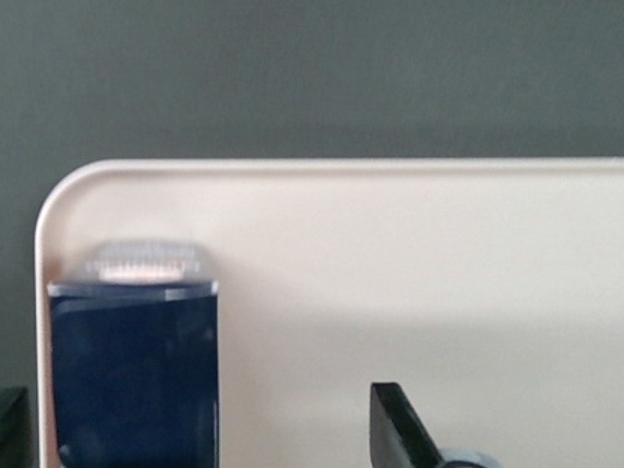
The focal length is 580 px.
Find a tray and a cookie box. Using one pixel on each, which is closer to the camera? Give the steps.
Tray: at (474, 282), depth ≈ 28.6 cm
Cookie box: at (131, 407), depth ≈ 15.5 cm
Depths: 15.5 < 28.6
Closer to the camera: cookie box
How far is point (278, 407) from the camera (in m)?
0.27
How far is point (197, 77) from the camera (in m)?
0.27
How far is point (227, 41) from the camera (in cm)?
26.6
